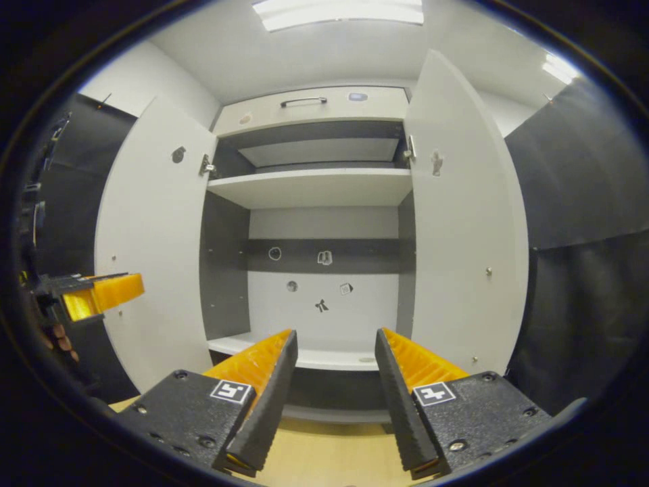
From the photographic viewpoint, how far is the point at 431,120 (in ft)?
0.40

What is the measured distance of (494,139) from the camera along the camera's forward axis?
0.06 m

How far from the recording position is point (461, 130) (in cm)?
8.5

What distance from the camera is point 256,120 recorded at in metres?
0.19

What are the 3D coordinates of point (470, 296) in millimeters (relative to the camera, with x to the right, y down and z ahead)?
(74, 30, 89)

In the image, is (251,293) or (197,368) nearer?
(197,368)

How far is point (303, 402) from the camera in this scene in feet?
0.76

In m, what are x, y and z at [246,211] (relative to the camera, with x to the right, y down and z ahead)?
(-0.117, -0.055, 0.307)

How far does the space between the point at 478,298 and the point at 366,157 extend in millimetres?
249

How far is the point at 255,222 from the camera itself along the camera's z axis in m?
0.32

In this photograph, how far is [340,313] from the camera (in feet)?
1.00

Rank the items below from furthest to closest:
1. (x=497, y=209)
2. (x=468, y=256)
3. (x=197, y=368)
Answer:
1. (x=197, y=368)
2. (x=468, y=256)
3. (x=497, y=209)

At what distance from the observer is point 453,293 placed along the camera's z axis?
0.11 metres

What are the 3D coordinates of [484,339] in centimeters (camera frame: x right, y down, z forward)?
(7.2, 5.0, 6.9)

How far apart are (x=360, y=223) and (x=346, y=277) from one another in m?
0.09

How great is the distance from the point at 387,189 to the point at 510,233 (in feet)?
0.58

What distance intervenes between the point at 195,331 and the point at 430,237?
0.853ft

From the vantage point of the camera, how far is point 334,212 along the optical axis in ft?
1.03

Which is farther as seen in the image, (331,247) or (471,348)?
(331,247)

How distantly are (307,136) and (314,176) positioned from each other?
7.6 cm

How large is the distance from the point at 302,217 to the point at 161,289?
0.726 feet

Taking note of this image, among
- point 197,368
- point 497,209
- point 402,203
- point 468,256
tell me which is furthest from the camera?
point 402,203
